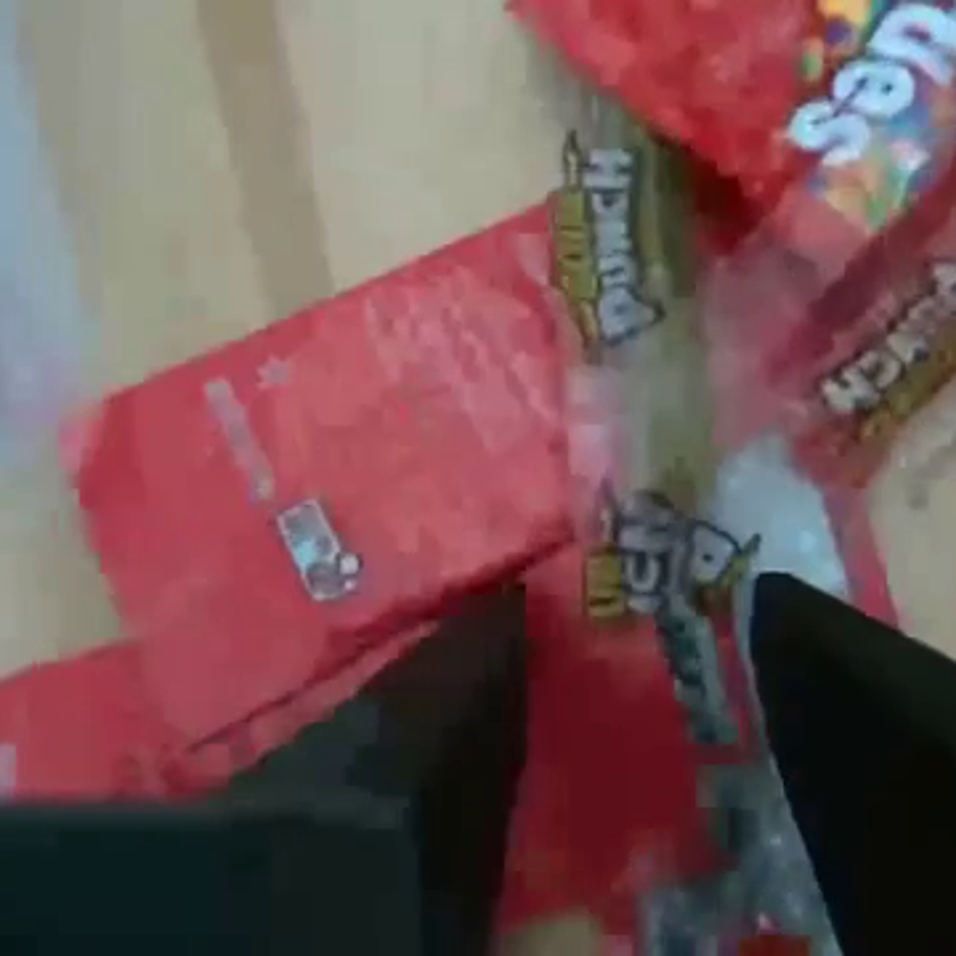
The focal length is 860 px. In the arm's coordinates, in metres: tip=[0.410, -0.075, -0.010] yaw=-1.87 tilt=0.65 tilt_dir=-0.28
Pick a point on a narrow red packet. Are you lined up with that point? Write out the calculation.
Narrow red packet: pixel (930, 325)
Spot straight below the gripper: (653, 627)
Offset right in the picture ≈ 0.036 m
Offset up in the picture ≈ 0.037 m
Picture right, in the arm's axes = (cos(yaw), sin(yaw)) = (cos(-1.87), sin(-1.87)) = (-0.295, -0.956)
Picture up, in the arm's axes = (-sin(yaw), cos(yaw)) = (0.956, -0.295)
Move = offset right · picture right + offset up · picture up = 0.036 · (-0.295, -0.956) + 0.037 · (0.956, -0.295) = (0.025, -0.045) m
Target = tip + move = (0.410, -0.075) + (0.025, -0.045) = (0.435, -0.120) m
Length of the move = √(0.025² + (-0.045)²) = 0.051 m
Lined up (within 0.02 m)? 0.051 ≥ 0.02, so no
